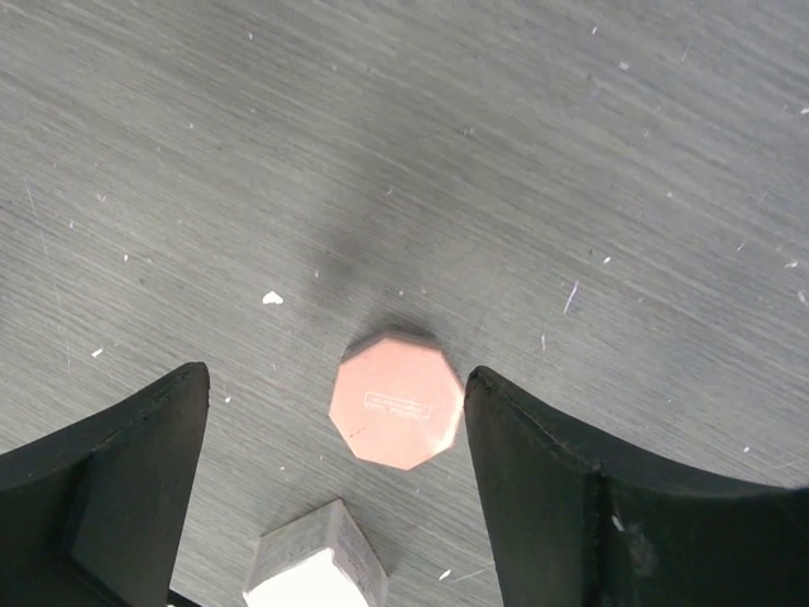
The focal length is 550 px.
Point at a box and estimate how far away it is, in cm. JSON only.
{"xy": [315, 568], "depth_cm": 26.3}
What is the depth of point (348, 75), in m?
0.267
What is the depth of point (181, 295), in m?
0.296
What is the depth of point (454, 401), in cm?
26.2
